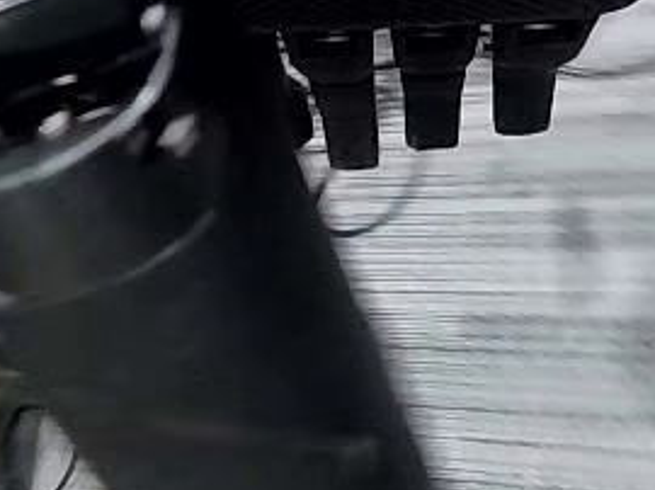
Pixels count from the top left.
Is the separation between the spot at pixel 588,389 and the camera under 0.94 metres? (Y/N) Y
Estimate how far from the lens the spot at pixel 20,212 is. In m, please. 0.062 metres
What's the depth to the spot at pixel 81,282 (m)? 0.066 metres
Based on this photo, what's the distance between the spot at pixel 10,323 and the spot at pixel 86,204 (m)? 0.015 metres
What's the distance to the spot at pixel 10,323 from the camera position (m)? 0.069 metres
